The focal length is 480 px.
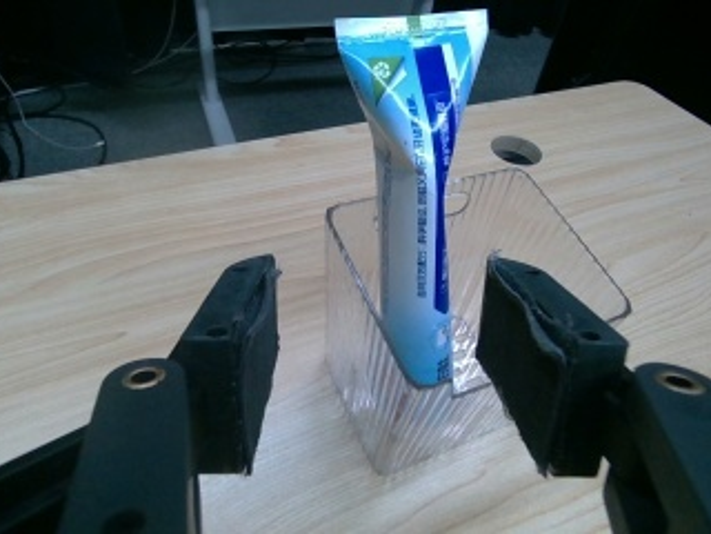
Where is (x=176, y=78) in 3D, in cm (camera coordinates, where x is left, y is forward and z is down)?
(64.9, 171.4, -68.0)

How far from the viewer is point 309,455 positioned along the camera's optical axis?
25.6 centimetres

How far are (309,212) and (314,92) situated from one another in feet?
4.931

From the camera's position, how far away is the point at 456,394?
0.190m

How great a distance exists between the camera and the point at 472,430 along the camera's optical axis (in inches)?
9.83

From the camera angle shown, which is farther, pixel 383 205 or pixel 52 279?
pixel 52 279

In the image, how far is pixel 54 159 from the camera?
1360 mm

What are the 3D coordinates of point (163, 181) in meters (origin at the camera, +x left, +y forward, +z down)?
(0.158, 0.390, -0.070)

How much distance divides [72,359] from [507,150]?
406mm

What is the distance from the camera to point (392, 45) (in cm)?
17.3

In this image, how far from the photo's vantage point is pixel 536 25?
2.312m

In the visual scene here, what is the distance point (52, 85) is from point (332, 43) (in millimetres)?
1089

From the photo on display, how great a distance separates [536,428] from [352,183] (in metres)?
0.347

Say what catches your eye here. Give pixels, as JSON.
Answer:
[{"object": "clear ribbed plastic box", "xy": [532, 234]}]

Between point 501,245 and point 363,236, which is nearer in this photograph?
point 363,236

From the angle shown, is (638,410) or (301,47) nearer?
(638,410)

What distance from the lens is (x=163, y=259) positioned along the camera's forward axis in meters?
0.335

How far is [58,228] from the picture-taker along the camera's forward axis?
0.343 m
